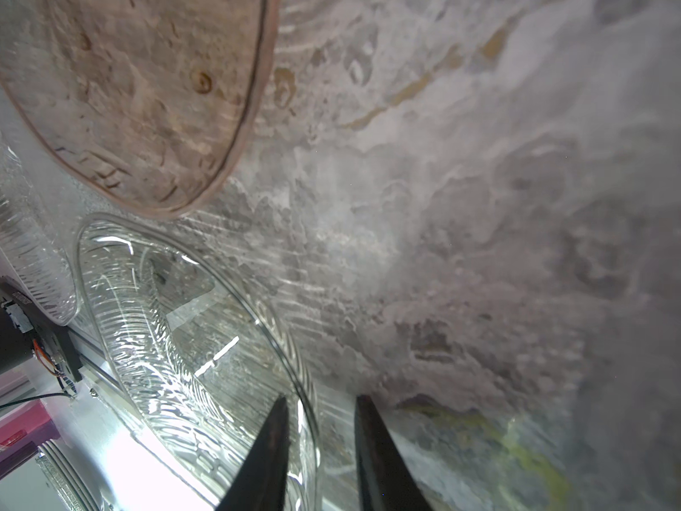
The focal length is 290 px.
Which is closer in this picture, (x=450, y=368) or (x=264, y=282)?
(x=450, y=368)

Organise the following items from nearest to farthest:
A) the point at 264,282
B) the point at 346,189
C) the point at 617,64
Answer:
1. the point at 617,64
2. the point at 346,189
3. the point at 264,282

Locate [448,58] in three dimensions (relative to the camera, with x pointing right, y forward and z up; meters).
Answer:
(0.020, 0.055, 0.035)

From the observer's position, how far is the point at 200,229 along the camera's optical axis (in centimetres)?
10.8

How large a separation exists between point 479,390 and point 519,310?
2.5 cm

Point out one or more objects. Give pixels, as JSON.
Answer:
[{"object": "clear plate", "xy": [175, 332]}]

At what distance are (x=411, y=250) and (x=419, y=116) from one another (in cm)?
2.8

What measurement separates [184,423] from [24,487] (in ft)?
2.588

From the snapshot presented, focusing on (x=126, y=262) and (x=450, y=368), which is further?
(x=126, y=262)

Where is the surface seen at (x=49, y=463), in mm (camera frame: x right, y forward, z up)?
(-573, 525, -381)

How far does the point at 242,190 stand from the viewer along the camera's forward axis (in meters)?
0.090

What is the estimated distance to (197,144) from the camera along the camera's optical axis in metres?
0.092

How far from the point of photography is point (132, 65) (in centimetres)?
9.2

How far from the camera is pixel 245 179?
3.47 inches

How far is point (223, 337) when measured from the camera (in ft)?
0.416

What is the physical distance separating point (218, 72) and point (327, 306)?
72mm

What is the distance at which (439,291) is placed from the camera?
2.89 inches

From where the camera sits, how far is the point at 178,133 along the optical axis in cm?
9.4
